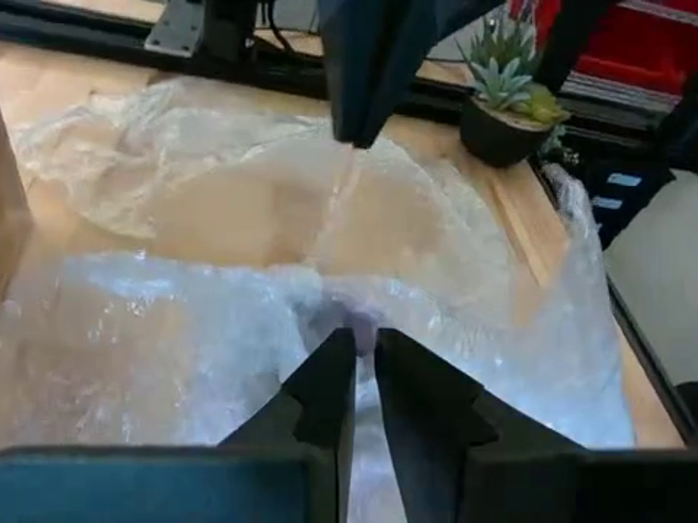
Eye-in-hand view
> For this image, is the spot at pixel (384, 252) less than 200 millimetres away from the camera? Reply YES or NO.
NO
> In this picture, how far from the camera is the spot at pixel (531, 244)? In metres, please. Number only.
0.457
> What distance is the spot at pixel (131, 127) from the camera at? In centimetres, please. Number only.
39.9
